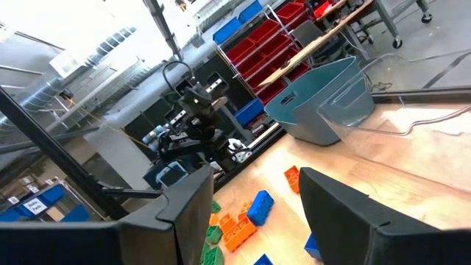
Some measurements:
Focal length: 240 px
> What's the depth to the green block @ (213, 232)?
About 50.4 centimeters from the camera.
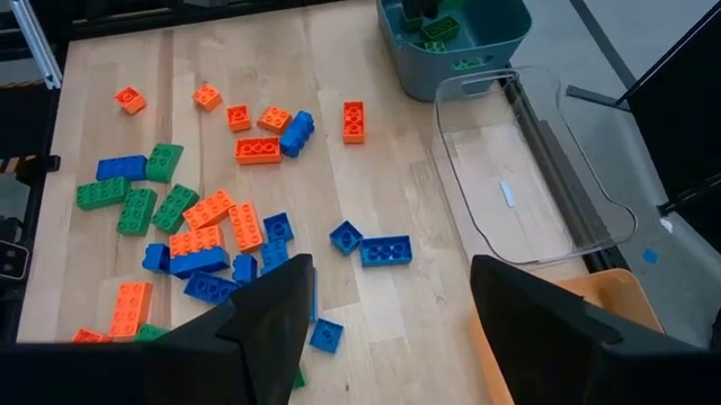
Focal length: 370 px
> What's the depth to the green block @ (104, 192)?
About 50.2 centimeters from the camera.
